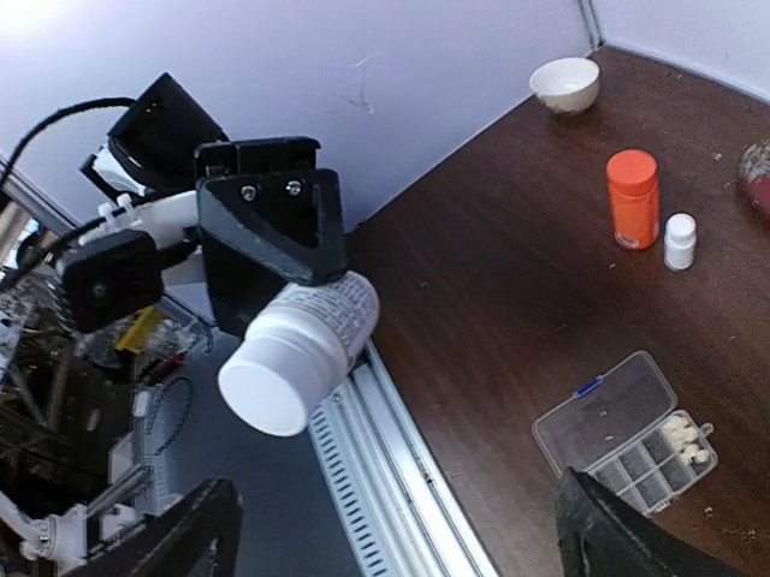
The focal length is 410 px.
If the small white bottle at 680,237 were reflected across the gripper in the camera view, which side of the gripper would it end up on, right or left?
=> left
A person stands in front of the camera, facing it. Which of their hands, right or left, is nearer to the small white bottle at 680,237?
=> left
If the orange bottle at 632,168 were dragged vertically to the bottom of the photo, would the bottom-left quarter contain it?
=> no
